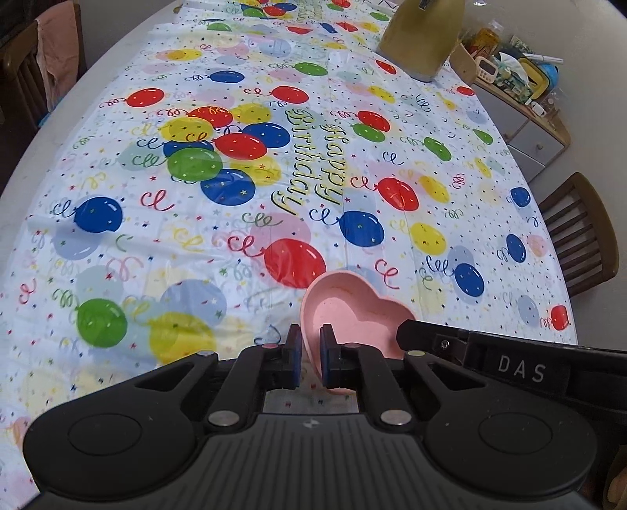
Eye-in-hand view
What is the true 3D distance from point [430, 260] to point [180, 371]? Roughly is fine. 25 cm
What is the true 3D distance from point [305, 312] to point [160, 124]? Roughly is fine. 25 cm
What is the true 3D distance from point [202, 433] to point [77, 121]? Roughly is fine. 36 cm
how far away is point [77, 121] from the camera in this shot
Roughly is fine. Approximately 23 cm.
Need the closer of point [305, 312] and point [184, 373] to the camera. Looks like point [184, 373].
Please tell me whether point [430, 260] or point [180, 371] is farther from the camera. Point [430, 260] is farther.
I need to know which is nearer the camera, point [160, 124] or point [202, 433]. Point [202, 433] sits closer.
